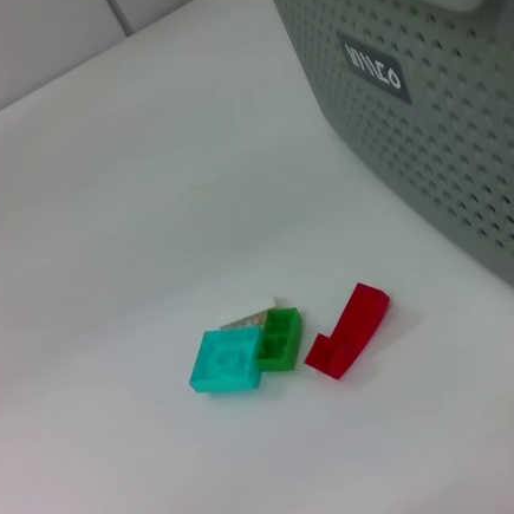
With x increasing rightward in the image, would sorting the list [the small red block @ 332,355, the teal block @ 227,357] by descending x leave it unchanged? Yes
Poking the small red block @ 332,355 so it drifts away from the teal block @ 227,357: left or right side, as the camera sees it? Left
